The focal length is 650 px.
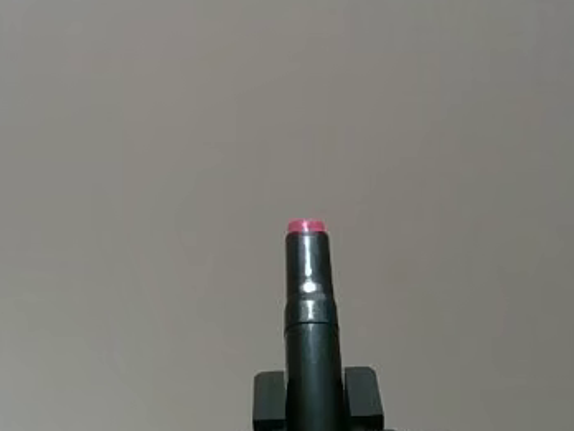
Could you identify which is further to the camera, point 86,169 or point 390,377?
point 86,169

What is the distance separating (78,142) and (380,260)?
0.178m

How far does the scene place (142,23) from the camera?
1.072 feet

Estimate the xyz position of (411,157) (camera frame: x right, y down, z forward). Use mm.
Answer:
(53, -25, 278)

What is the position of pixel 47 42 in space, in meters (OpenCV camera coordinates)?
(-0.131, -0.095, 0.354)

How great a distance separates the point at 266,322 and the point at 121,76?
147 millimetres

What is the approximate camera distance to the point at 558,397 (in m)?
0.266

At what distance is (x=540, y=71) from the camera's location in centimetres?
25.1

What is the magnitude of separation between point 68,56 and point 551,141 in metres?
0.248

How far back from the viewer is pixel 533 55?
0.251 meters

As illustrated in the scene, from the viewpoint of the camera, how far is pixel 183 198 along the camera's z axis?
331 mm

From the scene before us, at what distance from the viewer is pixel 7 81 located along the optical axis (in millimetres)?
370

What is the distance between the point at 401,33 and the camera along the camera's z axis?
0.272 metres

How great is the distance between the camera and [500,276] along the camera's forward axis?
0.269 metres

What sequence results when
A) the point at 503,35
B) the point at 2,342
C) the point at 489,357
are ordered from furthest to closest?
the point at 2,342, the point at 489,357, the point at 503,35

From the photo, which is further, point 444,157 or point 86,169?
point 86,169

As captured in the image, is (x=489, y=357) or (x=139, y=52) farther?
(x=139, y=52)

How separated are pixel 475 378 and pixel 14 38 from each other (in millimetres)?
301

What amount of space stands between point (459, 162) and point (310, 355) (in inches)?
5.75

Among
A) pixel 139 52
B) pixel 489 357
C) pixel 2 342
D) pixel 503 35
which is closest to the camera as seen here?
pixel 503 35

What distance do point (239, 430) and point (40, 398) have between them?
5.41 inches

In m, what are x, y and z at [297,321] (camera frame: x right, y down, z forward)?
(0.003, 0.025, 0.157)

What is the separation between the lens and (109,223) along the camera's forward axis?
353 millimetres
